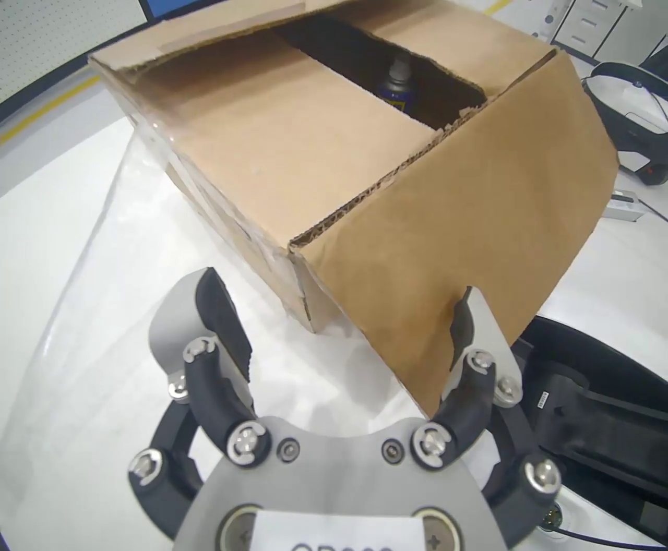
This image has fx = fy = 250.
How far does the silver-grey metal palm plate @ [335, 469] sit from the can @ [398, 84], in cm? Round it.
34 centimeters
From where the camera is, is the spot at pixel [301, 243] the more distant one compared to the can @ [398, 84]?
no
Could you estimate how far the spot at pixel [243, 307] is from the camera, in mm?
253 millimeters
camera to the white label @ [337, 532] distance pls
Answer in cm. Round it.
5 centimeters
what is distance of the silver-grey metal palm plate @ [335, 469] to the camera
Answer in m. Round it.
0.06 meters
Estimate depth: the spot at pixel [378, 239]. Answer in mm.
111 millimeters
